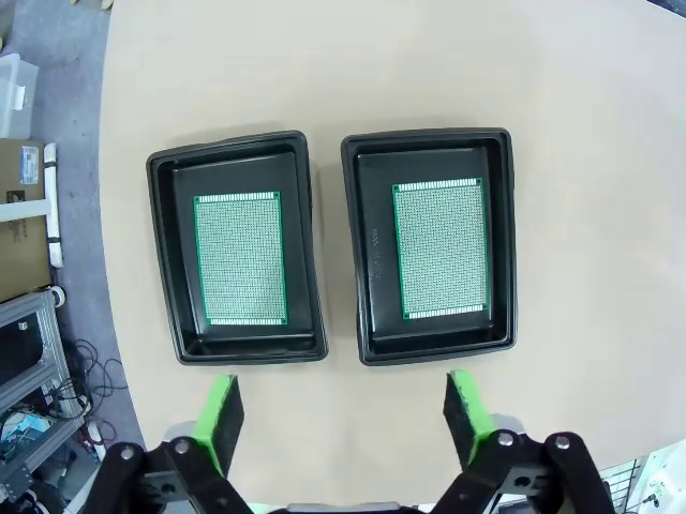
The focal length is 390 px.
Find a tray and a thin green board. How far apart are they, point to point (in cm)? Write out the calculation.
Tray: at (411, 321), depth ≈ 34.1 cm
Thin green board: at (239, 235), depth ≈ 32.9 cm
Offset across the image ≈ 17.0 cm
Depth offset = 34.1 - 32.9 = 1.2 cm
Straight-line distance = sqrt(offset across the image^2 + depth offset^2) = sqrt(17.0^2 + 1.2^2) = 17.0 cm
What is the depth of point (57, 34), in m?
1.048
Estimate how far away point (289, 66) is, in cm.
30.3
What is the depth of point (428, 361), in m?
0.322
